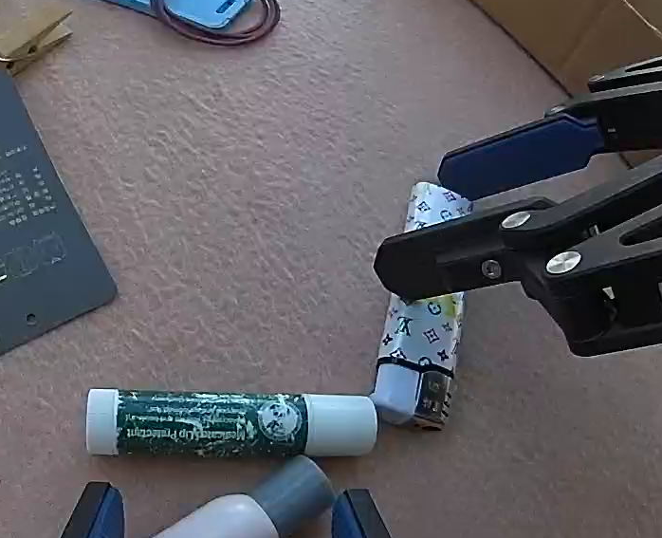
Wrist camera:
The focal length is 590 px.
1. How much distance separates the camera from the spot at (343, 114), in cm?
21.0
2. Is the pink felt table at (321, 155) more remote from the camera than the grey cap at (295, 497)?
Yes.
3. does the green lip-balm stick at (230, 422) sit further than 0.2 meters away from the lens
No.
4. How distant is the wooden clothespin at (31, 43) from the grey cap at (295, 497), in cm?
16.9
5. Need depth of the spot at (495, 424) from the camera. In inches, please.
6.6
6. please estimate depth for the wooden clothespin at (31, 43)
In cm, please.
17.3
